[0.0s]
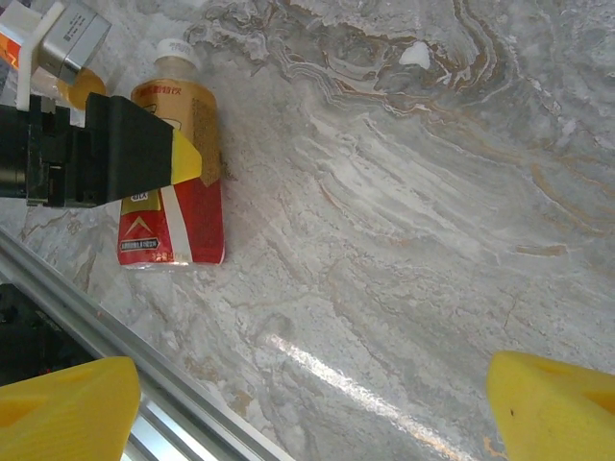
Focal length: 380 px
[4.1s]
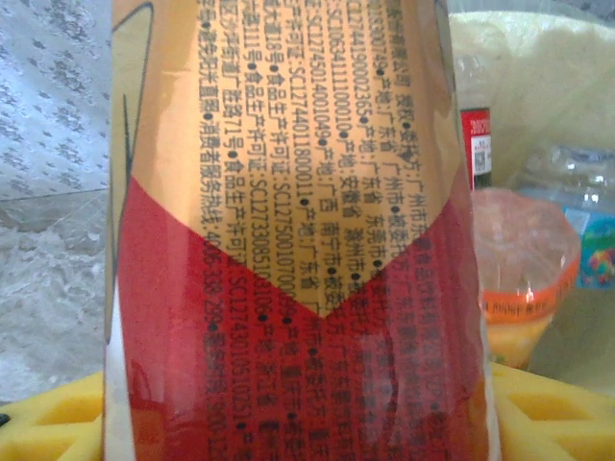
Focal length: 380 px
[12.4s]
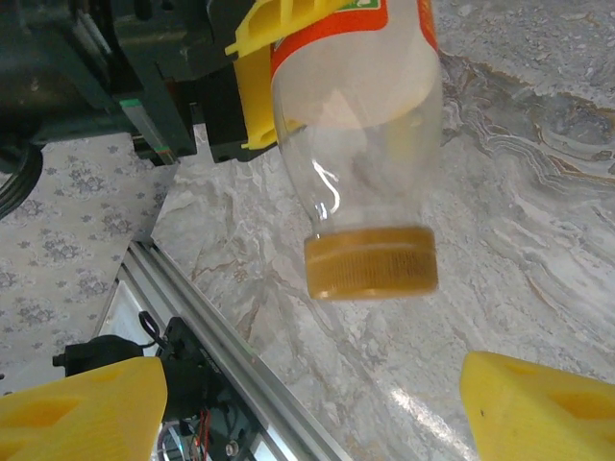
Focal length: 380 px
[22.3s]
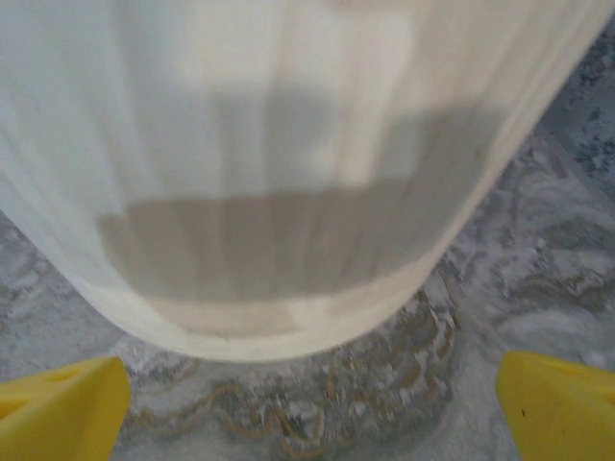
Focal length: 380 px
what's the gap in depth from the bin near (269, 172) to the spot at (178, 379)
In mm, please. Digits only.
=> 81
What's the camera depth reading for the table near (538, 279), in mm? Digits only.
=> 201
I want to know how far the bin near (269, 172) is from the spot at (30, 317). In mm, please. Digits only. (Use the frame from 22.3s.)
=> 157
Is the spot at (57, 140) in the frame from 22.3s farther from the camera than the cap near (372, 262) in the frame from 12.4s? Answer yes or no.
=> No
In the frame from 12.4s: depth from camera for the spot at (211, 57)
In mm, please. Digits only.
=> 94
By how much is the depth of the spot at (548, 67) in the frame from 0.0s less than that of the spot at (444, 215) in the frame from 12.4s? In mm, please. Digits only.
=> 64
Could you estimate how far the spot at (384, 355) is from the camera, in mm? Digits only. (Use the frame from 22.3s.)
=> 167
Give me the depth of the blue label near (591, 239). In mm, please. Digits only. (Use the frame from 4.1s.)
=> 217
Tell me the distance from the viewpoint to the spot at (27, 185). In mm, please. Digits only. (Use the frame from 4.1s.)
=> 708
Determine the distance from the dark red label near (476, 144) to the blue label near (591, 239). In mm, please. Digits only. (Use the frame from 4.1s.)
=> 87
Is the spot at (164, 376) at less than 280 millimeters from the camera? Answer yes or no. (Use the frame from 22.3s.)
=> Yes
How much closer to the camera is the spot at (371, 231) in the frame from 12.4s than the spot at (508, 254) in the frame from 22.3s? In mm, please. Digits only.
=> 110
